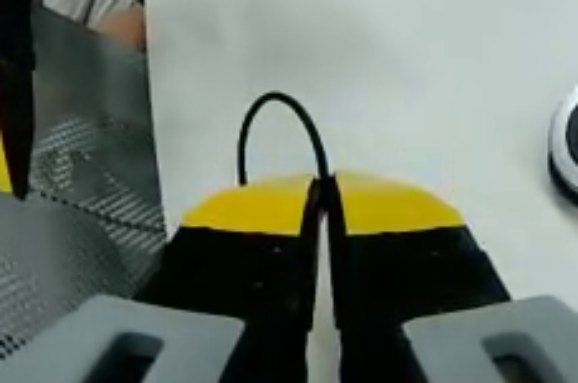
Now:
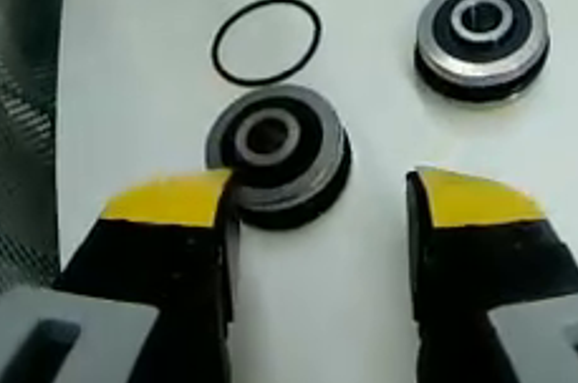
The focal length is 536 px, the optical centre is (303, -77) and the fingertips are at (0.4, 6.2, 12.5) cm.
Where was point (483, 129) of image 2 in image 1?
out of view
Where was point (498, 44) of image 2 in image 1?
out of view
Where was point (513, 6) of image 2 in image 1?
out of view
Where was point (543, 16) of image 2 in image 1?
out of view
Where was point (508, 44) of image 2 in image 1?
out of view
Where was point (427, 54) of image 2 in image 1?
[565, 173]
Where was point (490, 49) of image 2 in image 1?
out of view
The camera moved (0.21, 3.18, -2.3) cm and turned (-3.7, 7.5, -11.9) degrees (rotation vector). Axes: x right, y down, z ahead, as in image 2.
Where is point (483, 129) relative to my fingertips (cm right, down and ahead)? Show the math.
In image 1: out of view, so can't triangulate
Depth by eye ~ 14.5 cm
Right of the camera ~ 5.4 cm
Down from the camera ~ 6.2 cm
From the fingertips = (right, down, depth) - fingertips = (5.4, 6.2, 14.5) - (0.4, 6.2, 12.5) = (5.0, 0.0, 2.0) cm
Would the fingertips close on that exact spot? no
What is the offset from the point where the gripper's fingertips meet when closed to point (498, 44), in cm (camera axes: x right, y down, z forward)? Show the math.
In image 1: out of view, so can't triangulate
Depth by eye ~ 14.7 cm
Right of the camera ~ 5.7 cm
Down from the camera ~ 3.5 cm
From the fingertips = (right, down, depth) - fingertips = (5.7, 3.5, 14.7) - (0.4, 6.2, 12.5) = (5.3, -2.7, 2.2) cm
Would the fingertips close on that exact spot? no
